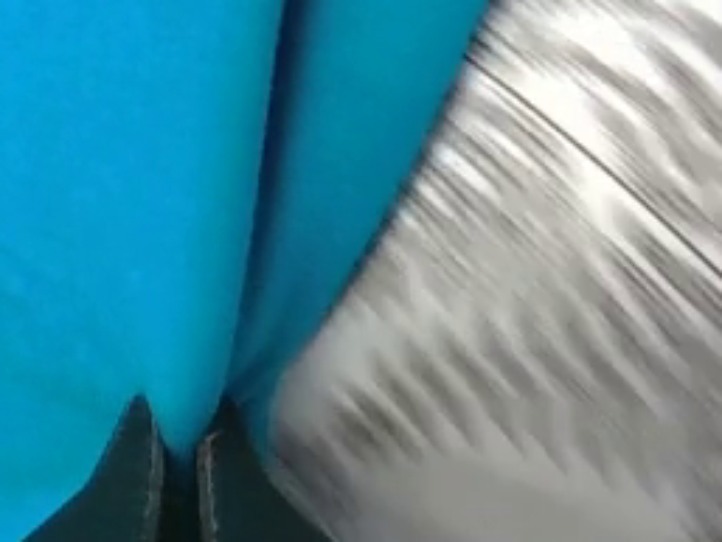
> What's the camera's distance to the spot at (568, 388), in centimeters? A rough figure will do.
13
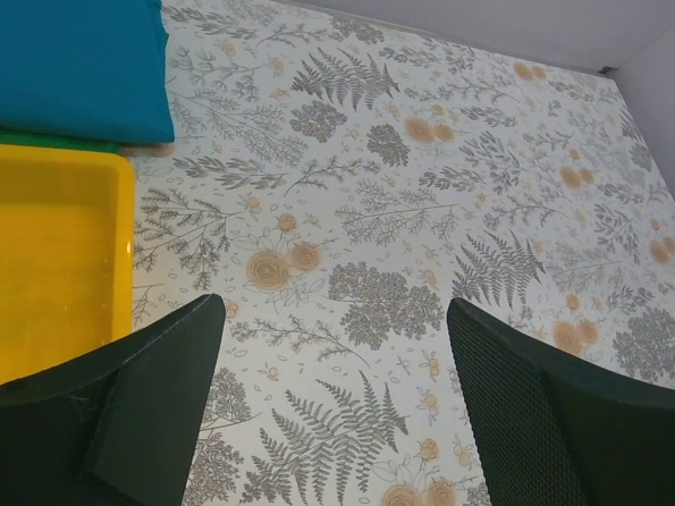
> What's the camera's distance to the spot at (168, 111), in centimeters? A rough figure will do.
40
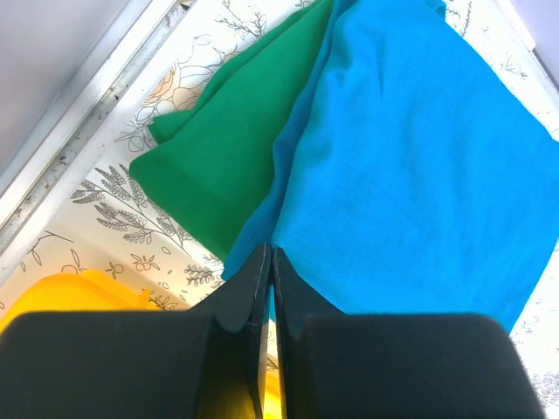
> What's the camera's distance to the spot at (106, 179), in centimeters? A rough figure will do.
20
